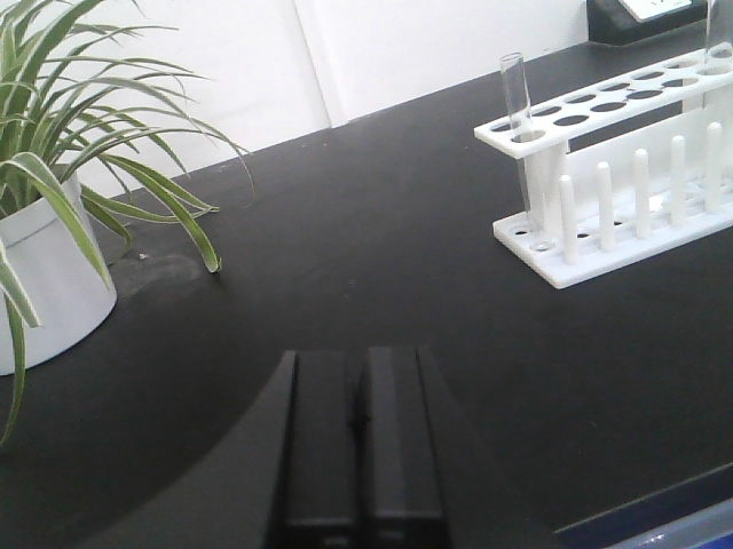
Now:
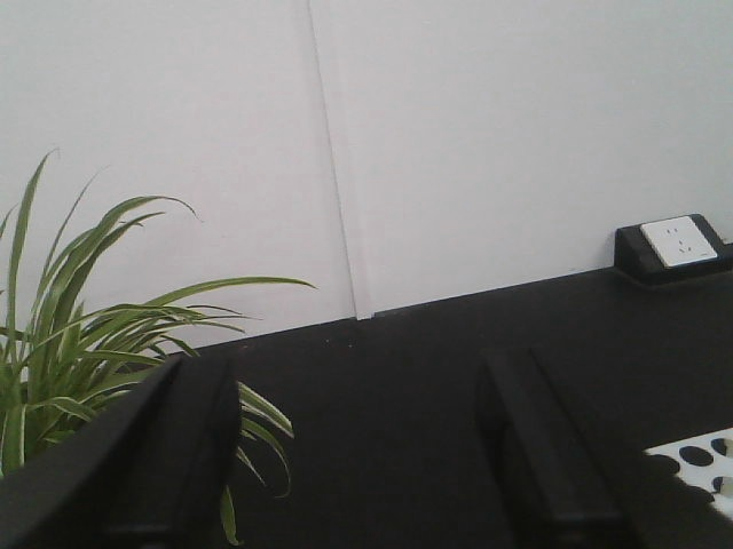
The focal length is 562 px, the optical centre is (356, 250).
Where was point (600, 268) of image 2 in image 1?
[575, 44]
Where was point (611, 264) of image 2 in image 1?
[585, 39]
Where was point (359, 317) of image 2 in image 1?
[333, 125]
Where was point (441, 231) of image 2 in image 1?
[404, 20]
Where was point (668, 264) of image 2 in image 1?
[640, 18]
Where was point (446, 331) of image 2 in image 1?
[419, 115]
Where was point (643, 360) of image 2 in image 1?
hidden
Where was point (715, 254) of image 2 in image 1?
[688, 2]
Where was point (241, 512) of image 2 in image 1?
[224, 257]
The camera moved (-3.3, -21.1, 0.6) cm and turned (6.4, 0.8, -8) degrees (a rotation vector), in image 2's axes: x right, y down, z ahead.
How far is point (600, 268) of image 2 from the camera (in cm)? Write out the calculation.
Same point in image 1: (575, 44)
Lens distortion: small
With the camera's turn undone = (575, 44) rotated by (-6.4, -0.8, 8) degrees = (581, 144)
Disparity in y = 144 - 268 = -124 px
Pixels from centre = 144 - 250 = -106 px
Depth = (focal length × move down - pixels from centre × move ahead) / disparity = (562 × (-21.1) - (-106) × 0.6) / (-124) = (-11858.2 - (-63.6)) / (-124) = -11794.6 / (-124) = 95.1 cm
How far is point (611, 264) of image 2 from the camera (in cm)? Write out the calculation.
Same point in image 1: (585, 39)
Lens distortion: small
With the camera's turn undone = (585, 39) rotated by (-6.4, -0.8, 8) degrees = (591, 140)
Disparity in y = 140 - 264 = -124 px
Pixels from centre = 140 - 250 = -110 px
Depth = (focal length × move down - pixels from centre × move ahead) / disparity = (562 × (-21.1) - (-110) × 0.6) / (-124) = (-11858.2 - (-66)) / (-124) = -11792.2 / (-124) = 95.1 cm
